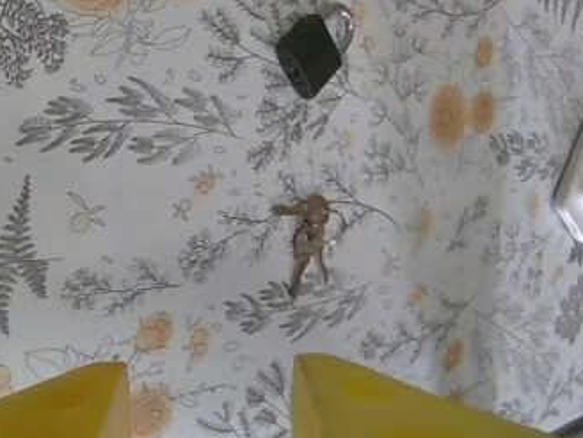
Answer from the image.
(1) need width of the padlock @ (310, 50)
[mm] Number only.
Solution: 32
